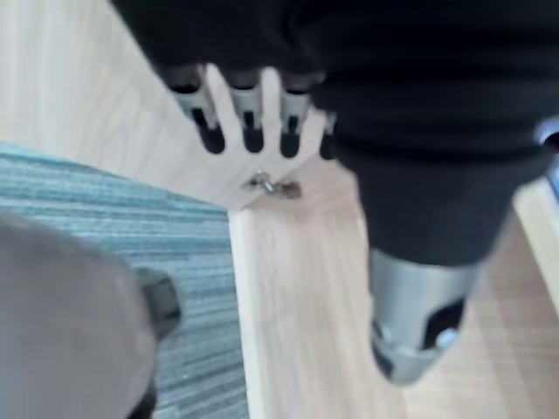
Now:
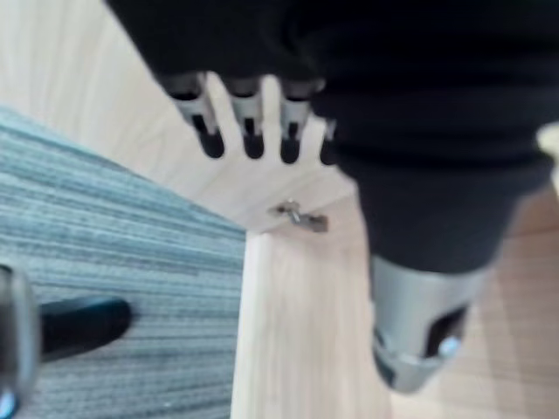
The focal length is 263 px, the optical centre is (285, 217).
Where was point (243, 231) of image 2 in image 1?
[224, 212]
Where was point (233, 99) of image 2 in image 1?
on the gripper
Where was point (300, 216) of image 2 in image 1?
[273, 185]
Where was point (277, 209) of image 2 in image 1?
[250, 183]
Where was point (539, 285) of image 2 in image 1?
hidden
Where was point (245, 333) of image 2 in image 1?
[244, 303]
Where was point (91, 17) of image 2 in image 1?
[33, 23]
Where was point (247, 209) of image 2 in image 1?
[222, 188]
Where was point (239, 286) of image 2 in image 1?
[231, 263]
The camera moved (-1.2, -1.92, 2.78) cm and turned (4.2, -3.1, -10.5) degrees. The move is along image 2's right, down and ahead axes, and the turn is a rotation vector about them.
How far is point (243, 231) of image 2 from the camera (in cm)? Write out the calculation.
Same point in image 1: (224, 212)
Lens distortion: small
Without the rotation = (224, 212) rotated by (-4.2, 3.1, 10.5) degrees = (239, 222)
Disparity in y = 222 - 231 = -9 px, too small to triangulate
Depth ≈ 53.8 cm
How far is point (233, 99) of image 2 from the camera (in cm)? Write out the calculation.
Same point in image 1: it moves with the camera, so can't triangulate
Depth ≈ 10.6 cm
